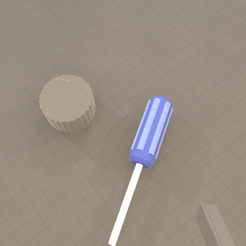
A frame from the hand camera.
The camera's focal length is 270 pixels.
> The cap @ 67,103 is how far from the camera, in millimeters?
254 mm
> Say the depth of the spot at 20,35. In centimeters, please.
32.1 cm
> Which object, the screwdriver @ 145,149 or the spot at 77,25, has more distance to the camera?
The spot at 77,25
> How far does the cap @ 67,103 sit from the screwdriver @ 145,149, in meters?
0.083 m
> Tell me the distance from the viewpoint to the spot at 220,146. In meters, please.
0.265 m
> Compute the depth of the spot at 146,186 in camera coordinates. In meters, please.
0.251 m
